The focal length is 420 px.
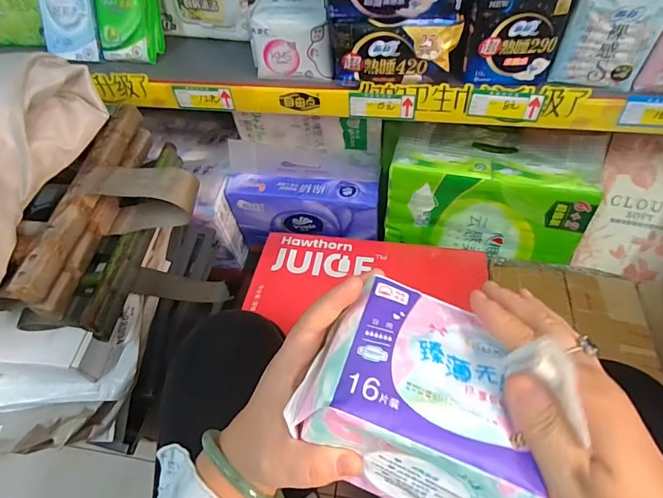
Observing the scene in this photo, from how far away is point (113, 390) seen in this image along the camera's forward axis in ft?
1.72

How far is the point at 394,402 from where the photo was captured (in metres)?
0.21

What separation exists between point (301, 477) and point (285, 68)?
49.8 cm

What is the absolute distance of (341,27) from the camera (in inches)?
18.82

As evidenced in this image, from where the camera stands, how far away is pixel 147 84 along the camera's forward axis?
0.59 m

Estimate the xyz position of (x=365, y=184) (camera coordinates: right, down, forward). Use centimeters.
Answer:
(5.9, -11.1, 70.7)

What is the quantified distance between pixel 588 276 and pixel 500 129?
25.7 cm

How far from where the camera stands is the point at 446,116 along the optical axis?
1.813 feet

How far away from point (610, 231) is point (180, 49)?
0.74m

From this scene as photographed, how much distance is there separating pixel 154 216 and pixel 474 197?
46.4 cm

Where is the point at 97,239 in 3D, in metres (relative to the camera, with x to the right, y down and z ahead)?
(-0.288, -0.012, 0.510)

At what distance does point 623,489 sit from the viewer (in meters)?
0.18

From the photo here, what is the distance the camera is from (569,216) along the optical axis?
62.0 centimetres

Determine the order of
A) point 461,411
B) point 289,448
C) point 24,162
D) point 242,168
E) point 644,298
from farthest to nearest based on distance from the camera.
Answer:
point 242,168 → point 644,298 → point 24,162 → point 289,448 → point 461,411

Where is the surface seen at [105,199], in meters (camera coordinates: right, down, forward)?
(-0.285, -0.062, 0.522)

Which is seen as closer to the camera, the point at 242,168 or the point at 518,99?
the point at 518,99

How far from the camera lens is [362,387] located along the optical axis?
0.687 feet

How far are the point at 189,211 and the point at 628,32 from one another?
0.54 m

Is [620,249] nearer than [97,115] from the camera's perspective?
No

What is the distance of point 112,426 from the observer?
0.53 metres

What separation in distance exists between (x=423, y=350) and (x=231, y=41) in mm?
632

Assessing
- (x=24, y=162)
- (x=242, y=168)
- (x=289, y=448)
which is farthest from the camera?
(x=242, y=168)

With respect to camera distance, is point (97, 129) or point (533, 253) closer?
point (97, 129)
